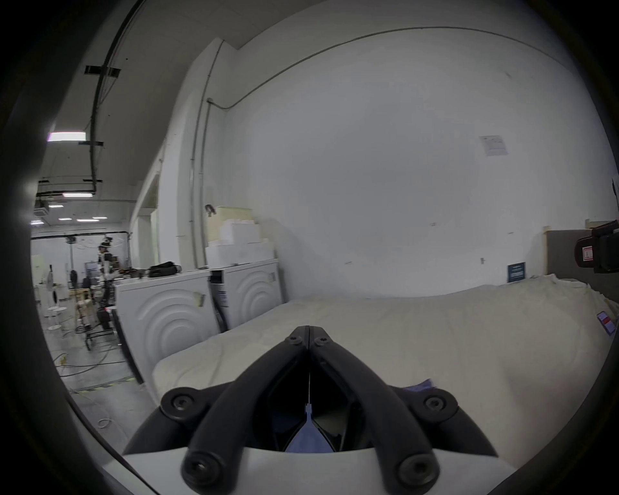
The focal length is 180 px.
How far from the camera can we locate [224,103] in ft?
6.540

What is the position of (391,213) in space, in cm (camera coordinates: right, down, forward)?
(56.3, -23.9, 116.6)

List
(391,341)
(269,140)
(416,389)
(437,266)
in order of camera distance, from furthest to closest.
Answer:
(269,140) → (437,266) → (391,341) → (416,389)

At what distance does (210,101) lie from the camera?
1813 mm

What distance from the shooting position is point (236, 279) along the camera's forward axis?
1.139 metres

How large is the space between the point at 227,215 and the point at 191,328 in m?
0.926

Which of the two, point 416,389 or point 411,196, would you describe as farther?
point 411,196

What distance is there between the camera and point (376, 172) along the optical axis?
1190 millimetres

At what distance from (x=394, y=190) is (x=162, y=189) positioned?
2639mm

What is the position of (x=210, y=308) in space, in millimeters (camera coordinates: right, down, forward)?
(-588, 354, 936)

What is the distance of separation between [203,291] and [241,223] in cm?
58.5

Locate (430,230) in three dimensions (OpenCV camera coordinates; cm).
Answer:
(80.1, -11.9, 103.8)

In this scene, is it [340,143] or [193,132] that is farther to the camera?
[193,132]

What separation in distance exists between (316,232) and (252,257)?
54.0cm

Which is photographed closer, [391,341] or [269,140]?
[391,341]

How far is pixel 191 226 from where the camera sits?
1683 mm

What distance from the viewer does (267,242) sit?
155.1 centimetres

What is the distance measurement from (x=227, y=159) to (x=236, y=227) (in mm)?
1358

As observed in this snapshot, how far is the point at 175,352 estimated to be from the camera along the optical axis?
0.669 metres

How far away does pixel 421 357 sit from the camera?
442mm

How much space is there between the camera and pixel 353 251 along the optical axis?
52.01 inches

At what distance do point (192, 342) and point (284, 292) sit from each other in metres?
0.977

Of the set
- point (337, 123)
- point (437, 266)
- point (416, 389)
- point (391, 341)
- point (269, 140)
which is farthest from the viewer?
point (269, 140)
